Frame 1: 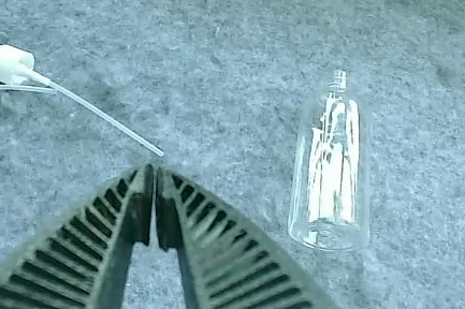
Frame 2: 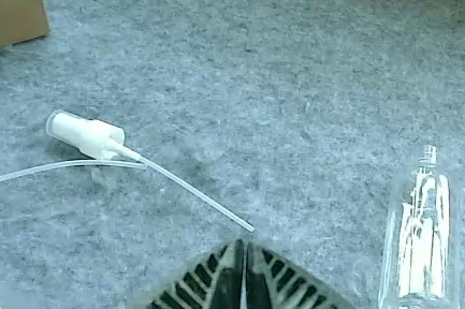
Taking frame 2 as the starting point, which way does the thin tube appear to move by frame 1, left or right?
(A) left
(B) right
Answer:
A
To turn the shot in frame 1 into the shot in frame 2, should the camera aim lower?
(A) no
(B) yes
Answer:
A
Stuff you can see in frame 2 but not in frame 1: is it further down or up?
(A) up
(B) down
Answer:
A
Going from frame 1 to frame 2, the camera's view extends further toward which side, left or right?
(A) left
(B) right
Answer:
A
